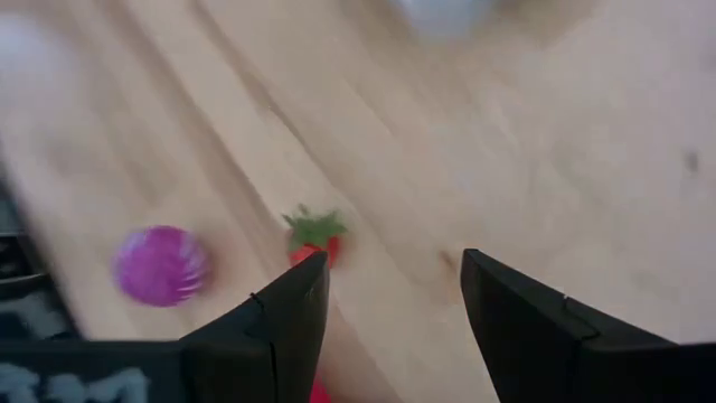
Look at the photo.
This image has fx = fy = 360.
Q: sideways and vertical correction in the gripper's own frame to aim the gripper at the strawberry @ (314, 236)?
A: 3.9 cm to the left and 4.5 cm down
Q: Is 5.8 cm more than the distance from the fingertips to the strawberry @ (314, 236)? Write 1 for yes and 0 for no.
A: 0
